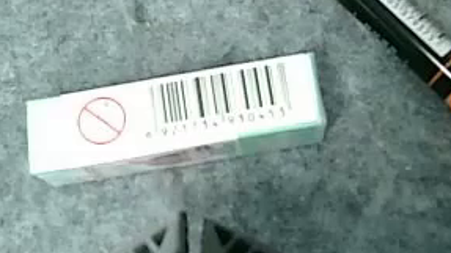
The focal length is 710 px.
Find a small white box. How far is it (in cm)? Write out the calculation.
Position in the image: (208, 115)
Opposite edges: (29, 145), (319, 96)
Size in pixels = √((319 - 29)² + (145 - 96)²) = 294 px
Physical size ≈ 5.9 cm
Distance from the camera = focal length · physical size / size in pixels = 710 · 5.9 / 294 = 14.2 cm
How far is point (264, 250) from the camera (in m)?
0.123
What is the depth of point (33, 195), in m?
0.155
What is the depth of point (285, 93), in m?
0.141
